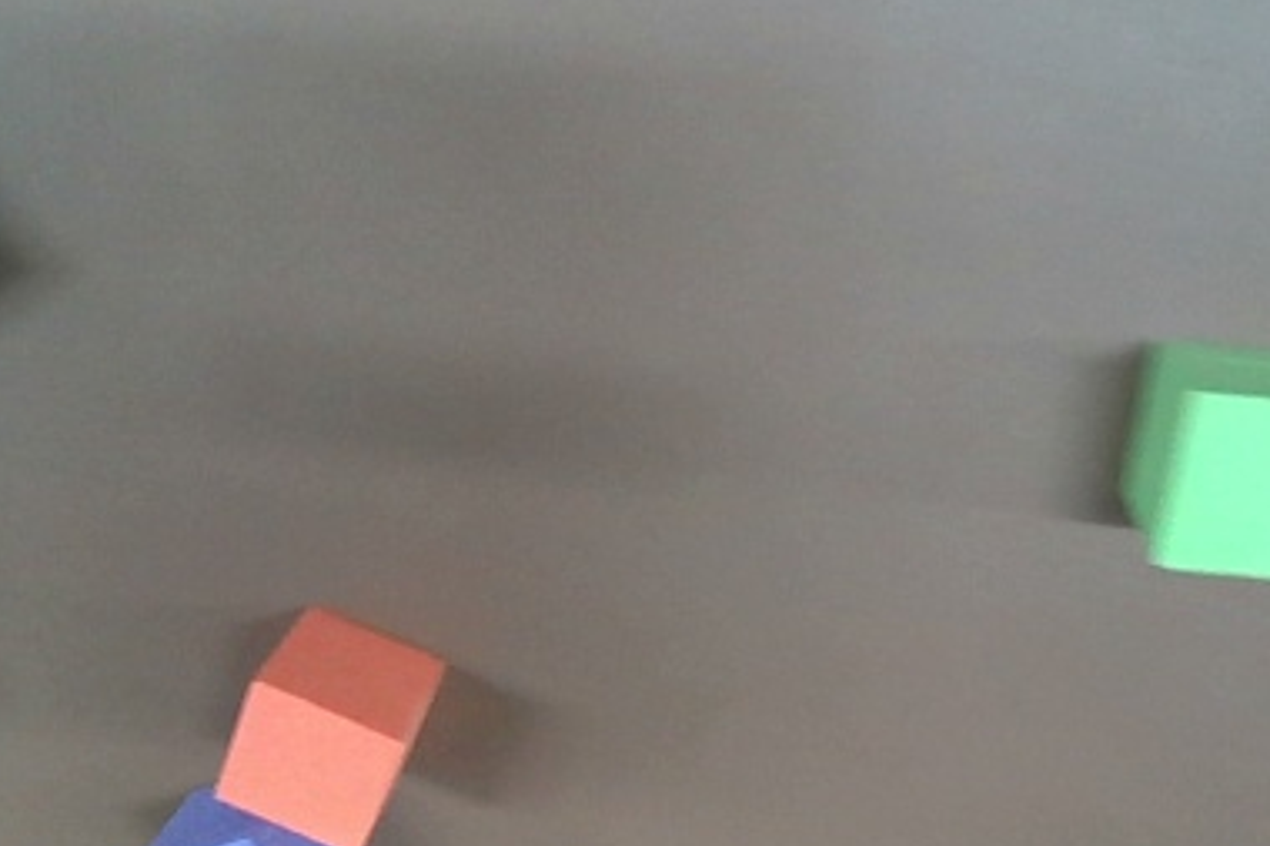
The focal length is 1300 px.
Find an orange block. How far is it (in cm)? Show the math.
Location: (342, 693)
Edges: (283, 825), (369, 628)
Apparent span = √((369 - 283)² + (825 - 628)²) = 215 px
Real span ≈ 8.3 cm
Distance from the camera = focal length · real span / apparent span = 1300 · 8.3 / 215 = 50.2 cm
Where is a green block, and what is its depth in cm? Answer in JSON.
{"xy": [1254, 453], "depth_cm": 40.6}
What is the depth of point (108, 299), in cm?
48.1
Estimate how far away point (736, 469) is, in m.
0.485
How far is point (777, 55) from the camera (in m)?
0.423
